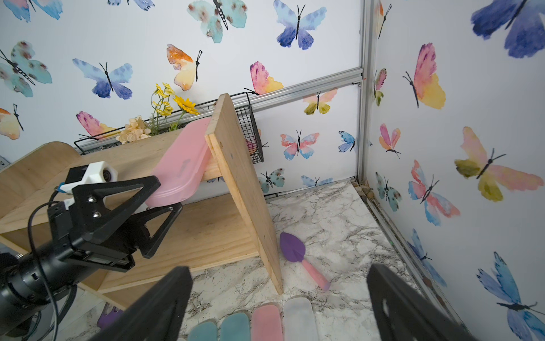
In a straight line, how far is the pink case at pixel (180, 168) from the fingertips?
8.3 inches
